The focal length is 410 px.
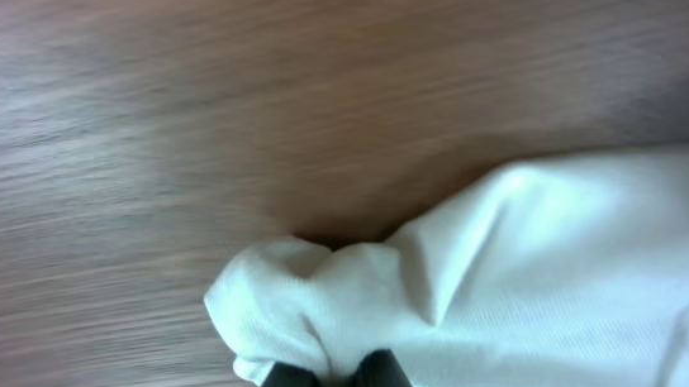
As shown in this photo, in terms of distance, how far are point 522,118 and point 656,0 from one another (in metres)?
0.035

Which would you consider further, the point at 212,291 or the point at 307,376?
the point at 212,291

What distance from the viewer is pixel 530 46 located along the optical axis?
8.8cm

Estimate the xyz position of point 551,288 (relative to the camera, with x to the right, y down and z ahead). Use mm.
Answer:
(46, 21, 93)

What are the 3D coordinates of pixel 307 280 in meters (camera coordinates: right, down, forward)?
(-0.008, 0.018, 0.086)

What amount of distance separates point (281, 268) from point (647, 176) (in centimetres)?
8.1

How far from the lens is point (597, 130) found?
9.1cm

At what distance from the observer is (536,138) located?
0.092 m

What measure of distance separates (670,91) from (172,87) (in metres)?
0.109

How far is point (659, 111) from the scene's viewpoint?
0.090 meters

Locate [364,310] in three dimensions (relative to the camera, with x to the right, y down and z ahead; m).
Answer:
(0.004, 0.024, 0.086)

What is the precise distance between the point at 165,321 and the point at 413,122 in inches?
3.11

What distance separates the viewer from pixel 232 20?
8.8cm

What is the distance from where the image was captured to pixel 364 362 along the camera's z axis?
0.079 meters

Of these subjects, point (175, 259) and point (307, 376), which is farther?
point (175, 259)

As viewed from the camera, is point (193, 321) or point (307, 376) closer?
point (307, 376)

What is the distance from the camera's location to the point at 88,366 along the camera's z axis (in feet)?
0.352

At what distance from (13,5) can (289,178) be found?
0.073 m

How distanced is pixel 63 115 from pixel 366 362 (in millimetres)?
87

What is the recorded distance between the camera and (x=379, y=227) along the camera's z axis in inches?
3.83

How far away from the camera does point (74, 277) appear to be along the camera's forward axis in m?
0.102
